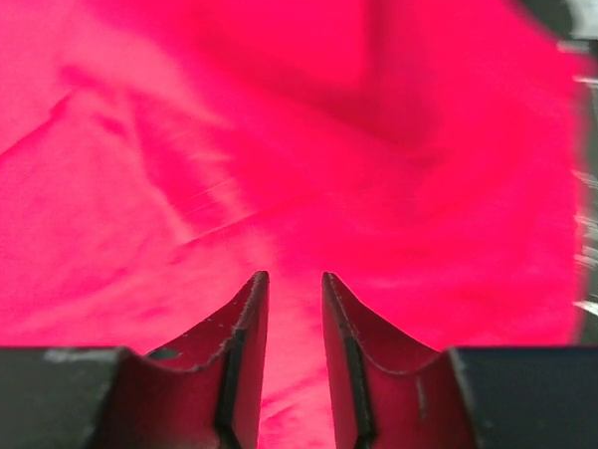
In camera coordinates, the point at (x=397, y=12) has a depth of 0.173 m.
A string stretched from the point at (x=278, y=265) to the point at (x=209, y=436) would measure 0.161 m.
Along the camera's viewing axis, the point at (x=330, y=102) is 0.190 m out.
In camera coordinates, the point at (x=209, y=436) has a depth of 0.060 m.
The point at (x=278, y=265) sits 0.221 m from the camera.
The straight-line distance between the point at (x=255, y=180) and the point at (x=253, y=254) is 0.043 m.
Seen from the camera, the point at (x=253, y=254) lies at a depth of 0.223 m.
